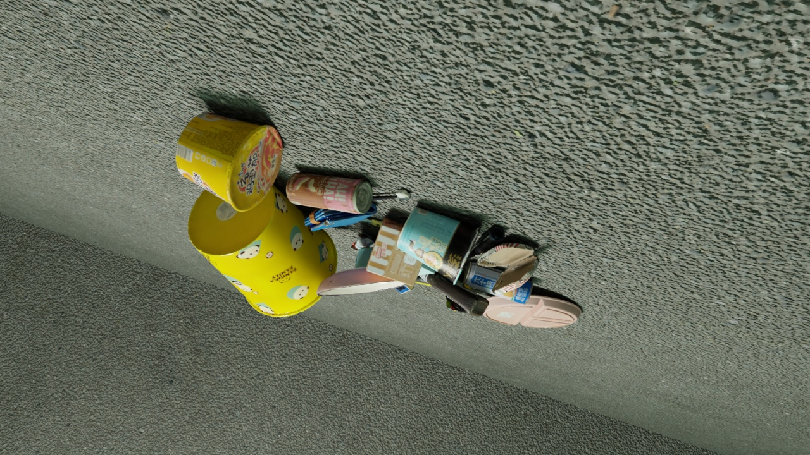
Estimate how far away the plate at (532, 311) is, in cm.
132.7
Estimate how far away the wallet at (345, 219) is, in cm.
108.9
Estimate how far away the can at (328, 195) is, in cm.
99.2
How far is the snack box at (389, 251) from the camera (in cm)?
109.1
